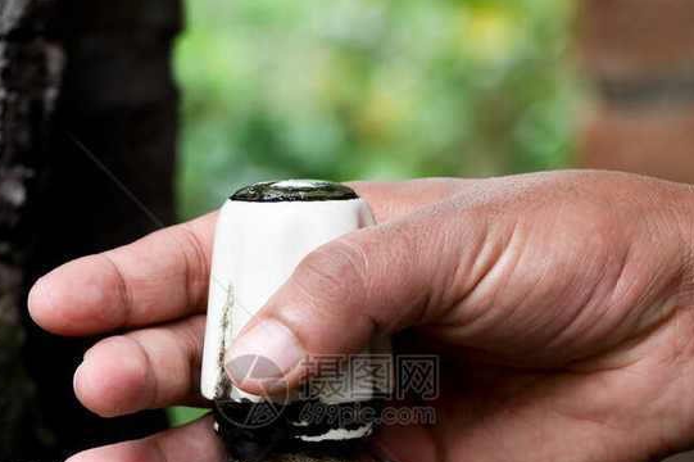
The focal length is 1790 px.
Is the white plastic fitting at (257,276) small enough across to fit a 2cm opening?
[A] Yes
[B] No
B
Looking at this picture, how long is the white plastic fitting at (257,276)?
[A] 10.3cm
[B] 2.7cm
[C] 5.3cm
C
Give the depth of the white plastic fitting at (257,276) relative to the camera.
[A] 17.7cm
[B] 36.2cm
B
